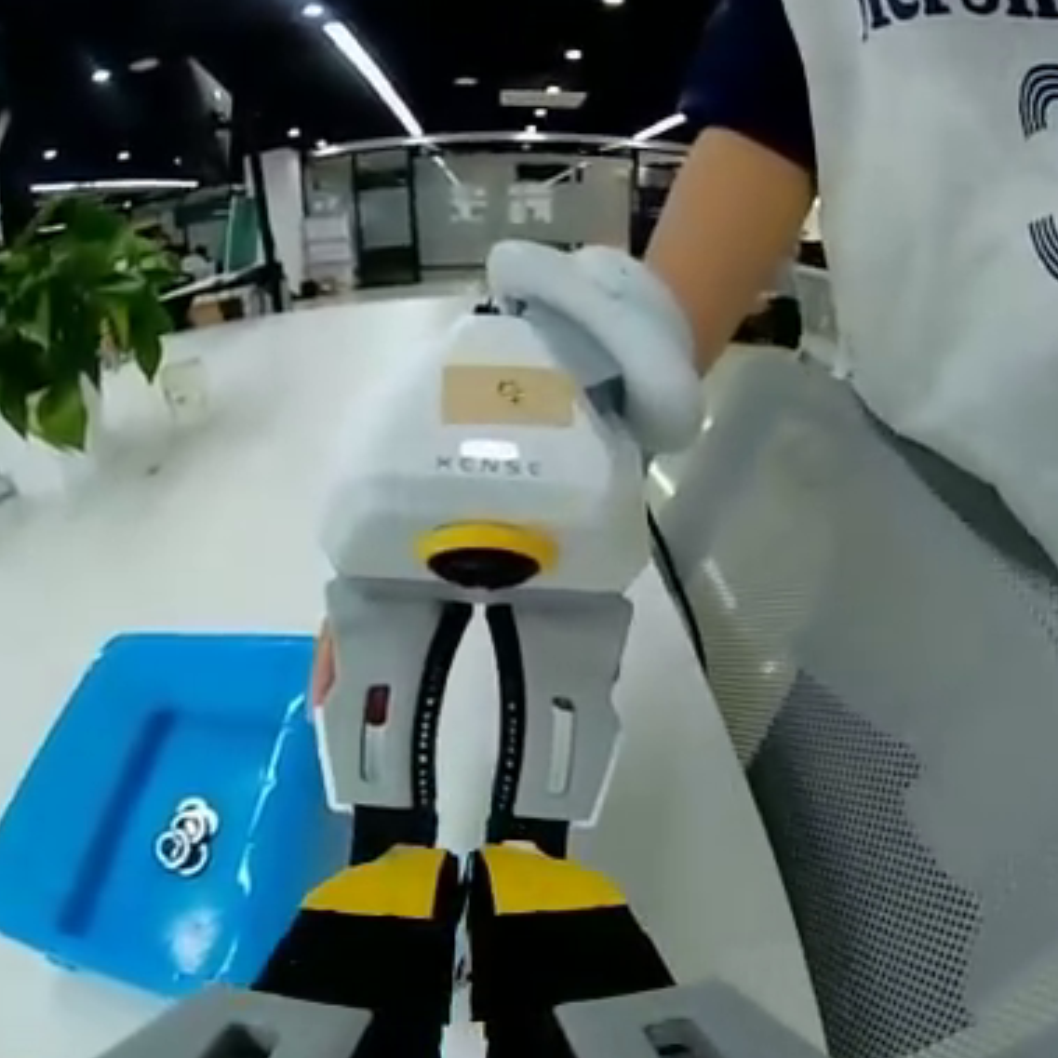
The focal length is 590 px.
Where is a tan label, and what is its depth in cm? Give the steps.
Position in the image: (512, 397)
Opposite edges: (442, 396), (573, 396)
Size in the image = 573 - 442 = 131 px
Real size ≈ 2.5 cm
Depth = focal length * real size / size in the image = 590 * 2.5 / 131 = 11.3 cm
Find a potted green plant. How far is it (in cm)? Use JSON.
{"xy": [60, 302], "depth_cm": 42.7}
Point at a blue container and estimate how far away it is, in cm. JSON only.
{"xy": [171, 721], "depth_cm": 28.7}
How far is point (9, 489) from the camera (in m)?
0.585
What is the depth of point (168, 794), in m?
0.248
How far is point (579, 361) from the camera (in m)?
0.115
